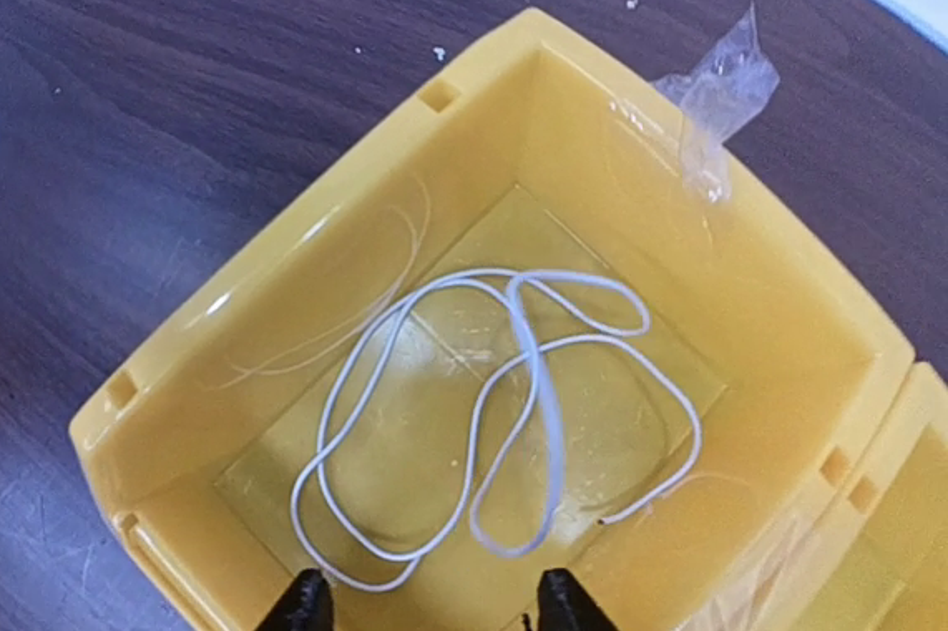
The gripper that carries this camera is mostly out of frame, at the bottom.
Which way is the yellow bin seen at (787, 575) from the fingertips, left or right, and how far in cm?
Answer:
6.8 cm to the right.
